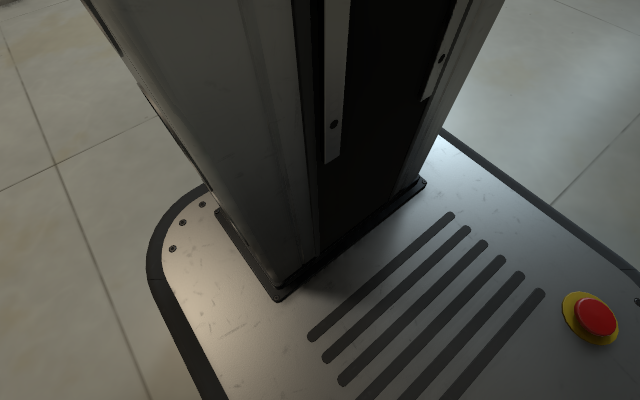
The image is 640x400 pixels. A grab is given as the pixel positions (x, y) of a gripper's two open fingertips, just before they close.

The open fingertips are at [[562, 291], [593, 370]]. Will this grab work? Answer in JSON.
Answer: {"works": false, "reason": "slips"}

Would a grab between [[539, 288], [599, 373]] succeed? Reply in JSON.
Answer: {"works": false, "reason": "misses"}

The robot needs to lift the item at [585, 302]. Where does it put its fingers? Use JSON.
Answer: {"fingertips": [[574, 285], [613, 351]]}

